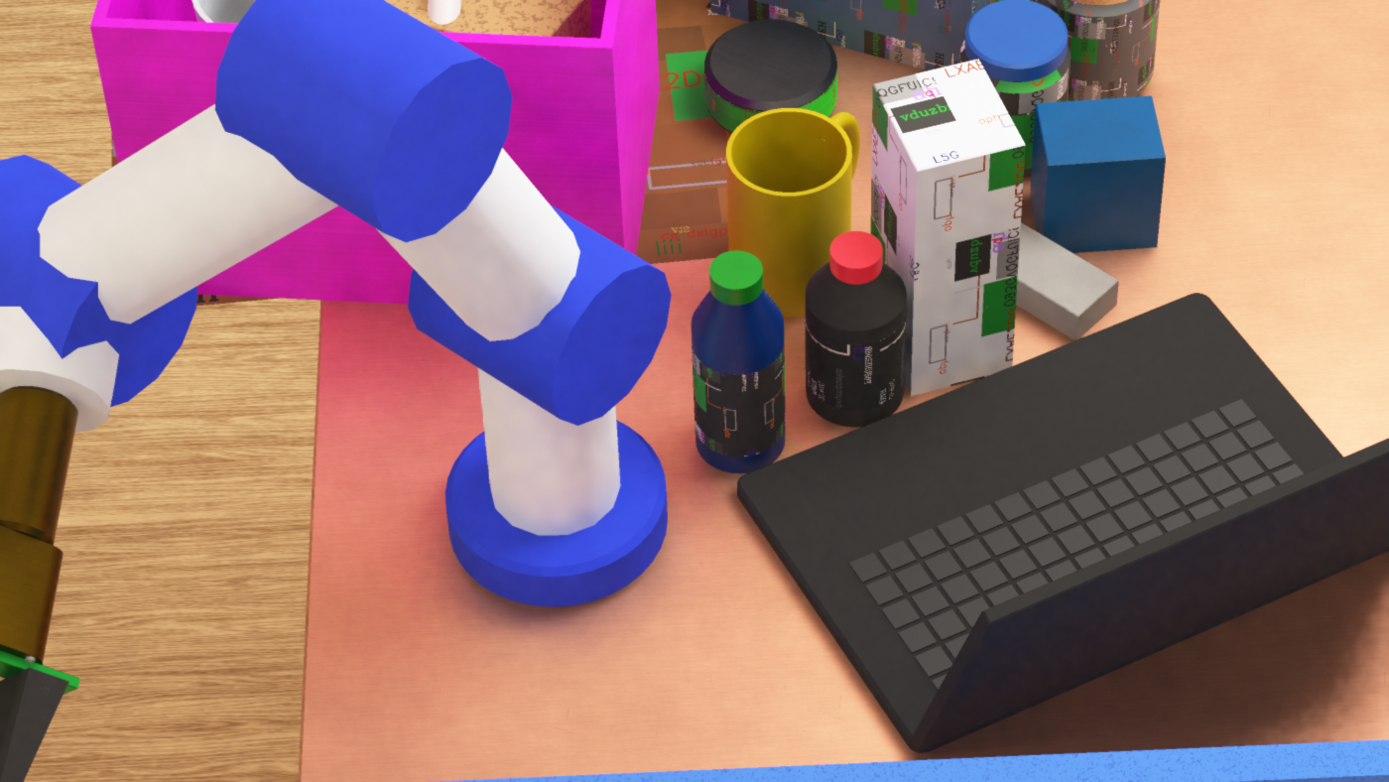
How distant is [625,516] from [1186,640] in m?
0.323

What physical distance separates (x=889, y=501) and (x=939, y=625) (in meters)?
0.095

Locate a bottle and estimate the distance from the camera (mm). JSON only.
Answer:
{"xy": [855, 333], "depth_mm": 2081}

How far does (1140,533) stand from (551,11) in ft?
1.531

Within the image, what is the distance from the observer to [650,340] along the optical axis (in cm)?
196.4

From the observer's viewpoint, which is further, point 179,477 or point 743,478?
point 179,477

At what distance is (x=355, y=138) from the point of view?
168.0 cm

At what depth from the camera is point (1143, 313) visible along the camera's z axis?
2183 mm

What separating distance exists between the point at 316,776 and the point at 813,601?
0.295 metres

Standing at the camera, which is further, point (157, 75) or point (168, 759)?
point (168, 759)

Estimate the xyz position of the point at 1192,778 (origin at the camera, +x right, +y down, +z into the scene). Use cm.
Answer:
(23.2, 18.0, 168.7)

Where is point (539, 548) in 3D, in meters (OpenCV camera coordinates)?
(-0.087, 0.089, 2.041)

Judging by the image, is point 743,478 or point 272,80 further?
point 743,478

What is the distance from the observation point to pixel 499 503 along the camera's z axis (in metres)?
2.052

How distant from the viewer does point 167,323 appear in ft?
6.199

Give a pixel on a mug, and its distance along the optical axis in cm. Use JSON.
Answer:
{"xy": [791, 195], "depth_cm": 212.5}

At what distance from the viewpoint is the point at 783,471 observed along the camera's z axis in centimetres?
210.4

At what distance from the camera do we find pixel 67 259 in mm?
1829

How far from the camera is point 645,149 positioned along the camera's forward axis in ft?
7.432
